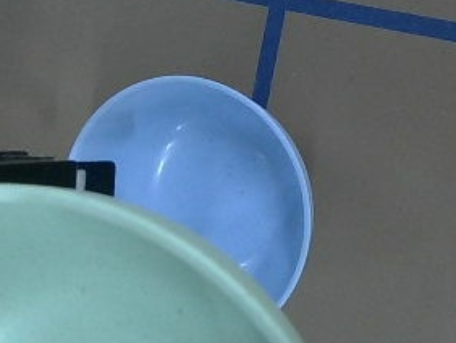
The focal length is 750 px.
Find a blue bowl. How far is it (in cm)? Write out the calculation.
Position in the image: (206, 160)
Opposite edges: (110, 99), (309, 232)
Apparent size = sqrt((309 - 110)**2 + (232 - 99)**2) = 239 px
Actual size ~ 12.1 cm
Distance = focal length * actual size / apparent size = 750 * 12.1 / 239 = 38.0 cm
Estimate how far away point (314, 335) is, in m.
0.408
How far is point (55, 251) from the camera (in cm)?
17.9
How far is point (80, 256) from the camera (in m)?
0.181
